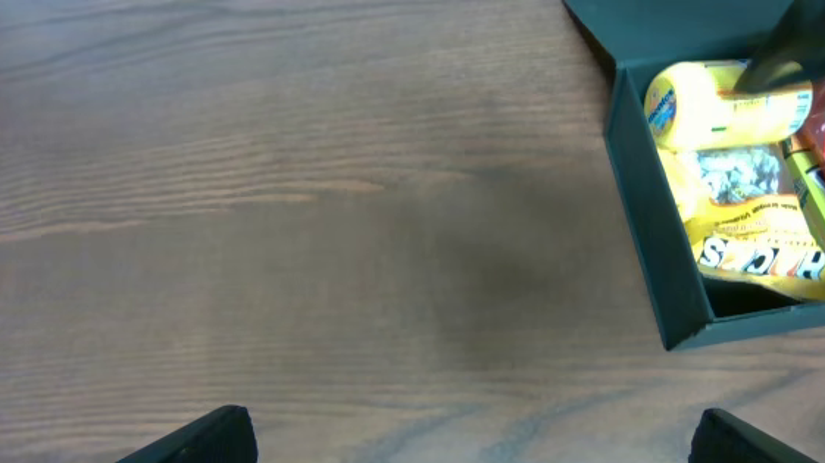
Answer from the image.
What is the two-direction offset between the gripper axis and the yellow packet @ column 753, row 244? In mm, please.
184 right and 50 down

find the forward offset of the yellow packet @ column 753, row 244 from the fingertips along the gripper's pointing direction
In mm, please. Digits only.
210

